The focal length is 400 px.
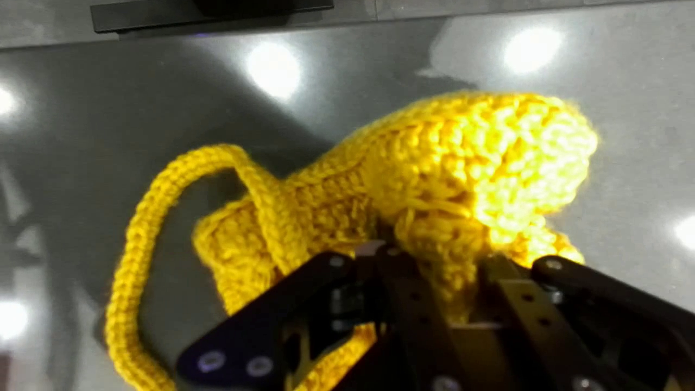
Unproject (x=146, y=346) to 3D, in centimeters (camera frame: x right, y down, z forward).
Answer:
(-9.4, 7.0, 18.5)

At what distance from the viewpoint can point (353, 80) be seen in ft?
0.61

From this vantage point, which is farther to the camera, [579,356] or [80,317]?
[80,317]

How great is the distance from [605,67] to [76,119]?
250 millimetres

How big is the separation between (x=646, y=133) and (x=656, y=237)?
5.4 centimetres

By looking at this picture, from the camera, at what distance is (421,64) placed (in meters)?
0.19

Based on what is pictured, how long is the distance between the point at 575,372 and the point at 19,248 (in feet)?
0.70

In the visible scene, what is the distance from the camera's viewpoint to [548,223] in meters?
0.20

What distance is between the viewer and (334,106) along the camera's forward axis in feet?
0.61

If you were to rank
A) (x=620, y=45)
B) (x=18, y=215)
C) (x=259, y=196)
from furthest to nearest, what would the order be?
(x=620, y=45) > (x=18, y=215) > (x=259, y=196)

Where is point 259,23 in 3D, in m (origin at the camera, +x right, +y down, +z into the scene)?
(-0.226, -0.440, 1.016)

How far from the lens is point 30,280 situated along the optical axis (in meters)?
0.18

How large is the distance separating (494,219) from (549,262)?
21mm

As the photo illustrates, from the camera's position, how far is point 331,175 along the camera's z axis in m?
0.15

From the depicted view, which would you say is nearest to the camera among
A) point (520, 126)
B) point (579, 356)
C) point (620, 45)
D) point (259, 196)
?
point (579, 356)

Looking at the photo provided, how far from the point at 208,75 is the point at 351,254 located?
105mm

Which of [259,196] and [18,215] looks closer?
[259,196]

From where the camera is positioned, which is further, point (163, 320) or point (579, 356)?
point (163, 320)

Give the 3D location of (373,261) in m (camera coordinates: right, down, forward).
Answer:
(0.008, 0.021, 0.125)

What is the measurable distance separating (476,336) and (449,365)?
23mm

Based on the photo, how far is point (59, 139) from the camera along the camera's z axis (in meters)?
0.18

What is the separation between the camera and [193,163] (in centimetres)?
17.2

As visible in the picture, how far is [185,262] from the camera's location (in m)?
0.18
